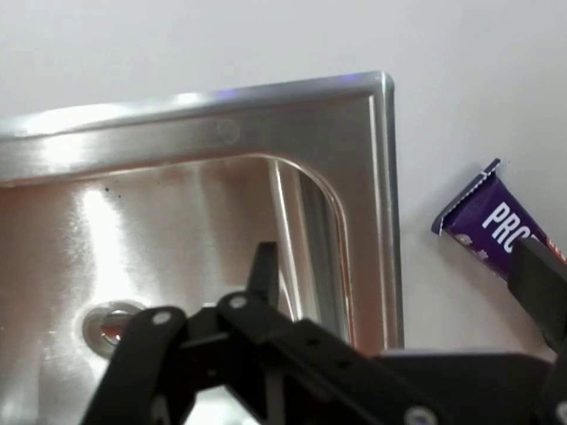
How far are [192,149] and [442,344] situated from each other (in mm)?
203

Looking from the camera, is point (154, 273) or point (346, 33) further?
point (154, 273)

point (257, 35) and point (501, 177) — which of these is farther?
point (501, 177)

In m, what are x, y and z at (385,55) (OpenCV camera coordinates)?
(0.052, -0.079, 0.213)

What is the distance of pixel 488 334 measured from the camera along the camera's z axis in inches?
11.00

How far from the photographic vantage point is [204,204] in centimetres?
36.3

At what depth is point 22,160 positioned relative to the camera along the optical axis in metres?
0.23

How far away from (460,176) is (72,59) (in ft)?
0.69

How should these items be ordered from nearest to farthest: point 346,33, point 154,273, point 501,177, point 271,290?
point 271,290 → point 346,33 → point 501,177 → point 154,273

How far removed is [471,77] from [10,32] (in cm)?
22.8

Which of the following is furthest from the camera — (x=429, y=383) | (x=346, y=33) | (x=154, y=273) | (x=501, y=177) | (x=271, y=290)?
(x=154, y=273)

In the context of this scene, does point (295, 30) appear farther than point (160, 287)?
No

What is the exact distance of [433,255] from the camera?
257mm

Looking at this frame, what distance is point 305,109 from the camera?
8.60 inches

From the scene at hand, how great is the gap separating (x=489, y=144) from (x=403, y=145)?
0.05 metres

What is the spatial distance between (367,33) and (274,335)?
0.17 meters

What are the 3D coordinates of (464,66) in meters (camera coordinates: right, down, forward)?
(0.093, -0.075, 0.214)

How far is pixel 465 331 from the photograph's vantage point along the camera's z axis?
0.28 m

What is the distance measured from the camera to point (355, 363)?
0.08m

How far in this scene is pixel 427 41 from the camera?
0.21 m

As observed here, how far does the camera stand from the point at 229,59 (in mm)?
216

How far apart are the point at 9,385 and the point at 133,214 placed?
0.23m

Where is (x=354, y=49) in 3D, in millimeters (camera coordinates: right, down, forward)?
(35, -82, 212)
